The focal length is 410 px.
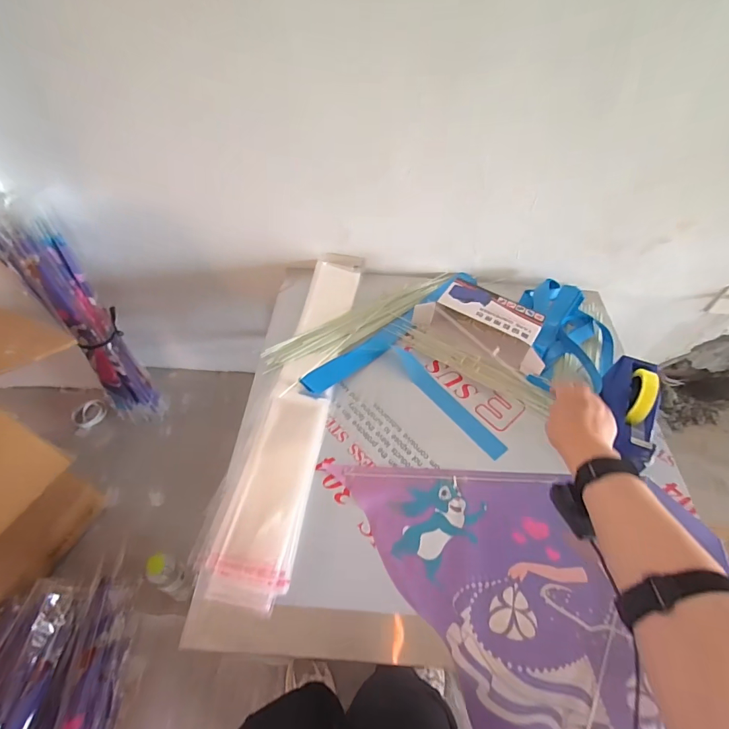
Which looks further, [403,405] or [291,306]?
[291,306]

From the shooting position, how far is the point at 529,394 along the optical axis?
2.599ft

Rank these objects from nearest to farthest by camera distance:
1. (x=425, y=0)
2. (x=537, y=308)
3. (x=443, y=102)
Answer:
(x=425, y=0) < (x=443, y=102) < (x=537, y=308)

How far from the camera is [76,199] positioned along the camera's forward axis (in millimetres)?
937

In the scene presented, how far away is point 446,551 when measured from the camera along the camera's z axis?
0.619 metres

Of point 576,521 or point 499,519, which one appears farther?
point 499,519

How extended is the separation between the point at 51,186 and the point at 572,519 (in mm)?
1172

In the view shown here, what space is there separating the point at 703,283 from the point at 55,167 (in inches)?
59.84

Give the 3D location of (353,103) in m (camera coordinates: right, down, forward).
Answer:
(-0.023, -0.543, 0.849)

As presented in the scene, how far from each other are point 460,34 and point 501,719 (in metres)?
1.080

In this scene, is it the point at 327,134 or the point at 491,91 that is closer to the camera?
the point at 491,91

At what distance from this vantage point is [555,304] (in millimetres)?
939

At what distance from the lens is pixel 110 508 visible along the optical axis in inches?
40.30

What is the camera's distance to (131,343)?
1.164 meters

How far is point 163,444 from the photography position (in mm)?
1153

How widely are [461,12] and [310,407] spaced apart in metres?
0.767

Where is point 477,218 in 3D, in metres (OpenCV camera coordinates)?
(0.261, -0.336, 0.941)

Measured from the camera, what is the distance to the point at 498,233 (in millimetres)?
951

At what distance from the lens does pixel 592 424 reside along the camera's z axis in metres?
0.507

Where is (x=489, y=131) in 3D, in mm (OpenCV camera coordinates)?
(260, -483, 847)

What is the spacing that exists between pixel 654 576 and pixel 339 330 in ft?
2.139

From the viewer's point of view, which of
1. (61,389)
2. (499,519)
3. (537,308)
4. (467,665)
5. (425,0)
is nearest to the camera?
(467,665)

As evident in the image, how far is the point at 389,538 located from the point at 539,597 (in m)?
0.226
